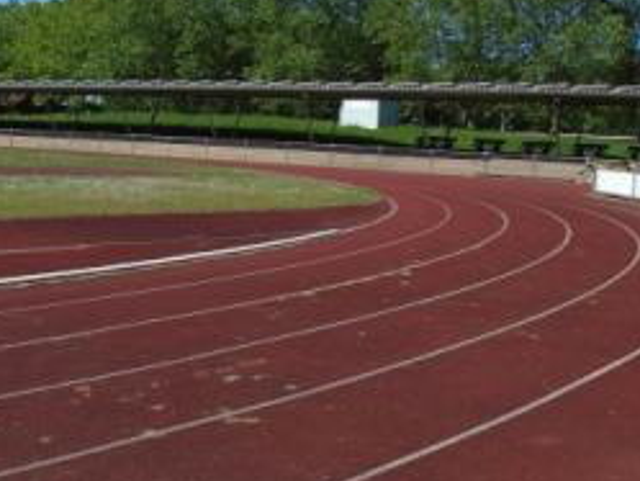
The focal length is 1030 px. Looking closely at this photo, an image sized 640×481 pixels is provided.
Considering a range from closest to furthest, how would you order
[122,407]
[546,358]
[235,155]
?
[122,407] → [546,358] → [235,155]

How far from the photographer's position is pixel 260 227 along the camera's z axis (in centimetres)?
2511

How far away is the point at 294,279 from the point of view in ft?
55.2

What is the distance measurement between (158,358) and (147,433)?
2.70m

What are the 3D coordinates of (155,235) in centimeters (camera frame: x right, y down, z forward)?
(-363, -11, 2272)

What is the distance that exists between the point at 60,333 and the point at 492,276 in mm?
8422

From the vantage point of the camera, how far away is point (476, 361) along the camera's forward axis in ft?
36.8

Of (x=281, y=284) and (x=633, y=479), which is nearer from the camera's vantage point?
(x=633, y=479)

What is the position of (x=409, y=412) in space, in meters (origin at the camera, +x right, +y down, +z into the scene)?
(0.79, 1.51, 9.08)

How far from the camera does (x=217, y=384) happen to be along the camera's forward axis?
984cm

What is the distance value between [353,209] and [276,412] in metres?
22.6

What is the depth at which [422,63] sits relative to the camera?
72250mm

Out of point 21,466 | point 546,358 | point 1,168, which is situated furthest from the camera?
point 1,168

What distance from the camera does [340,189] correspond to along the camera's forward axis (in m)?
41.1

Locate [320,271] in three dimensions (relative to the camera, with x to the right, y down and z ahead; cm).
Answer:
(0, 54, 1790)

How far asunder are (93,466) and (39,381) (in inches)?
103

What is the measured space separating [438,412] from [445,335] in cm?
353

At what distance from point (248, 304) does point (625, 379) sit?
18.1 feet

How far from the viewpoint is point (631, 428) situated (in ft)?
29.2

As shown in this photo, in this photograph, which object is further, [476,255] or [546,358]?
[476,255]

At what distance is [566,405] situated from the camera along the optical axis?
31.3ft

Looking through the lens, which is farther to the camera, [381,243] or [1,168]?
[1,168]

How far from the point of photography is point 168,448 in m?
7.82
